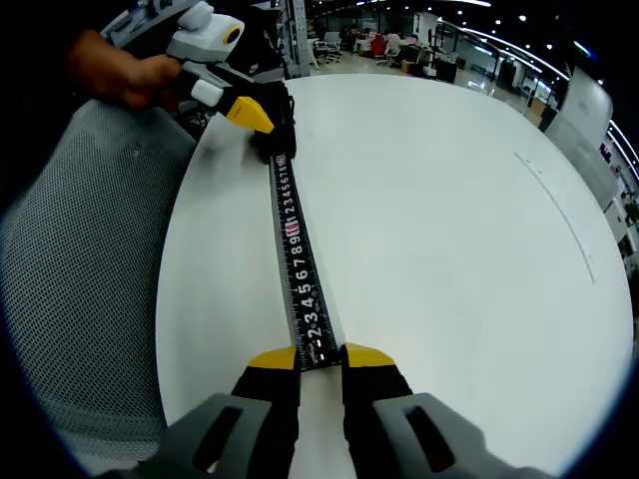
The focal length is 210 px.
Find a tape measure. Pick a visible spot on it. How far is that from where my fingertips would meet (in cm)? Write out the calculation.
Where the fingertips would meet: at (329, 343), depth ≈ 12.5 cm
Tape measure: at (310, 321), depth ≈ 12.3 cm
Ahead = object depth − fingertip depth = 12.3 − 12.5 = -0.2 cm
Right of the fingertips ≈ -1.2 cm
Down from the fingertips ≈ -1.6 cm
Total distance = √(ahead² + right² + down²) = √((-0.2)² + (-1.2)² + (-1.6)²) = 2.0 cm
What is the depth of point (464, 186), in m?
0.202
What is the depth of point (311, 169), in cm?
21.9
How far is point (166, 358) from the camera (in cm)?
12.1
